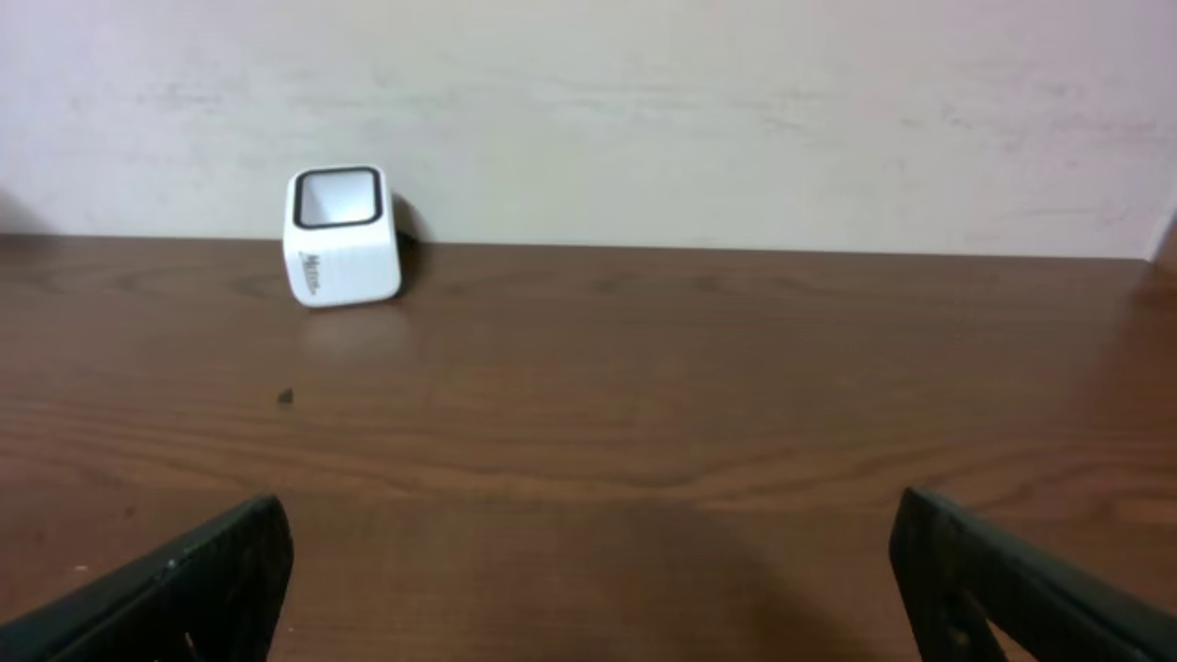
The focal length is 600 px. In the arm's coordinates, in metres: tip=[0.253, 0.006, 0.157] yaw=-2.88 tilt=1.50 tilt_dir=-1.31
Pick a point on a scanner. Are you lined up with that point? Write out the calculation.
Scanner: at (341, 234)
Going straight down, the gripper lands: below the picture
Gap right in the picture ≈ -0.197 m
Gap up in the picture ≈ 0.384 m
Picture right, in the arm's axes = (cos(yaw), sin(yaw)) = (cos(-2.88), sin(-2.88)) = (-0.966, -0.259)
Picture up, in the arm's axes = (-sin(yaw), cos(yaw)) = (0.259, -0.966)
Move = gap right × picture right + gap up × picture up = -0.197 × (-0.966, -0.259) + 0.384 × (0.259, -0.966) = (0.290, -0.320) m
Goal = tip + move = (0.253, 0.006) + (0.290, -0.320) = (0.543, -0.314) m
Length of the move = √(0.290² + (-0.320)²) = 0.432 m
Lined up (within 0.02 m)? 0.432 ≥ 0.02, so no
